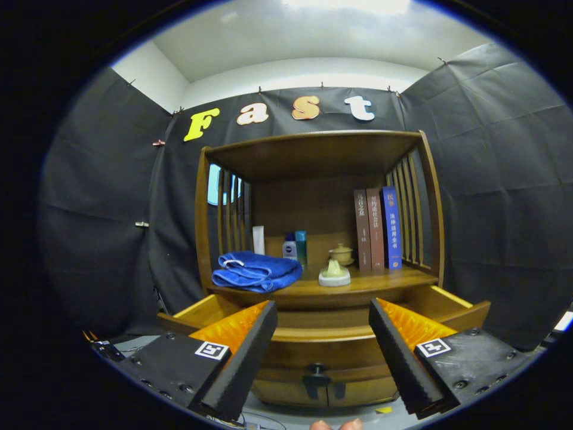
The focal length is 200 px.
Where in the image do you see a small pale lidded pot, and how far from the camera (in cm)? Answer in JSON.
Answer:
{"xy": [335, 273], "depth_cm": 40.5}

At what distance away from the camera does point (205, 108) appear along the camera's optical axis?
4.429ft

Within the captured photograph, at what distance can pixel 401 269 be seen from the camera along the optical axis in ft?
1.446

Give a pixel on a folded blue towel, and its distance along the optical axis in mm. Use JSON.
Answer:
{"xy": [256, 272], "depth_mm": 428}

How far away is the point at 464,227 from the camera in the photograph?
2.177 ft

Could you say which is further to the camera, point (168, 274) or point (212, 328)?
point (168, 274)

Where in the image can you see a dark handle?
(316,377)

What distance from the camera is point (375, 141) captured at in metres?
0.406

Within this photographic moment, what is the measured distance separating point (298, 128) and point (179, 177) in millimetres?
904

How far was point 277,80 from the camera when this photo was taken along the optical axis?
4.437 feet

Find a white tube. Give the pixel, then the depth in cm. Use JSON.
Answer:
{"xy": [258, 240], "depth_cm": 67.6}

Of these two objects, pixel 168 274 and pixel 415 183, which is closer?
pixel 415 183

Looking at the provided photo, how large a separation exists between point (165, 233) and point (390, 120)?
1825mm

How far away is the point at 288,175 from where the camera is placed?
69.0cm

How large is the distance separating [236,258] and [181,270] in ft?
3.183

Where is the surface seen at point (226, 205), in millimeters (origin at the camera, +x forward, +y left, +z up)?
(582, 185, 35)

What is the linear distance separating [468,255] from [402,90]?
1.633 meters

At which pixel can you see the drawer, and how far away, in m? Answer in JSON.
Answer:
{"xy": [324, 332], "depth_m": 0.336}

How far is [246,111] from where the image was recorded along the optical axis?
1.270m

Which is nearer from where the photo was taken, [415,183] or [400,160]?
[415,183]

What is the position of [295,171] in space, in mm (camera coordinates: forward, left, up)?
(653, -28, 169)

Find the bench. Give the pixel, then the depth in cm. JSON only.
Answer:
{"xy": [354, 286], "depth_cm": 37.1}

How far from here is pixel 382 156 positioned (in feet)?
1.619
